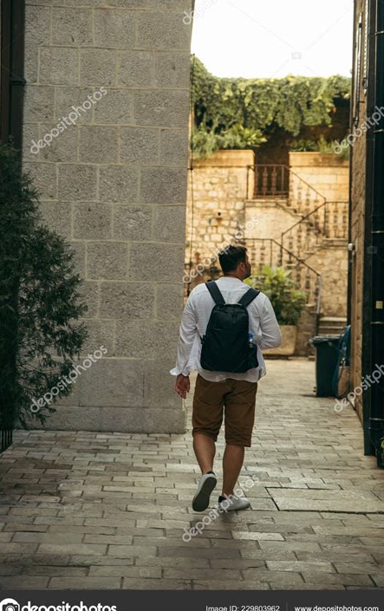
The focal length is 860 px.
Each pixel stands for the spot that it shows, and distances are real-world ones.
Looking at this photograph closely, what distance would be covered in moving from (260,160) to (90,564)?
2359 cm

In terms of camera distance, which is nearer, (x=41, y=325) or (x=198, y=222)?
(x=41, y=325)

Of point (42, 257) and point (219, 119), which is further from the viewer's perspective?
point (219, 119)

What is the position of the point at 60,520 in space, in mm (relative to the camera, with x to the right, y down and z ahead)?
(-794, 1295, 5178)

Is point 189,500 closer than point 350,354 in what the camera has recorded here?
Yes

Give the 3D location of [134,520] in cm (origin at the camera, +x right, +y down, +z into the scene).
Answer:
(-35, 131, 523)

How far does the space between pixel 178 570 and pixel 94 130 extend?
17.5 feet

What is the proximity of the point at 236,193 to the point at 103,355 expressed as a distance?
1577 centimetres

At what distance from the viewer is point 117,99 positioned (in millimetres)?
8550

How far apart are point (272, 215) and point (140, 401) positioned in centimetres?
1544

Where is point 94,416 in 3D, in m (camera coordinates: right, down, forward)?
(-0.96, 1.10, 8.53)

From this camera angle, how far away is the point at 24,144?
851 cm

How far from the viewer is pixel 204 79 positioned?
976 inches

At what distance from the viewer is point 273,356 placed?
64.2 ft

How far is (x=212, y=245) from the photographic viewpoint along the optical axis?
77.7 feet

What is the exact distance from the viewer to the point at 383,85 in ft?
24.4

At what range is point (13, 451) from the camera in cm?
737

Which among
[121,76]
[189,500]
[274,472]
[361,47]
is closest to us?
[189,500]

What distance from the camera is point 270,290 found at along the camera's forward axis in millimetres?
19913

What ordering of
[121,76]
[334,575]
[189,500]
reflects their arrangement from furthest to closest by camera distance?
[121,76]
[189,500]
[334,575]

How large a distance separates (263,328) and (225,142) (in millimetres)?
19290

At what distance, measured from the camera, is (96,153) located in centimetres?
855

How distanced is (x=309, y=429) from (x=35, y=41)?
4.94 meters
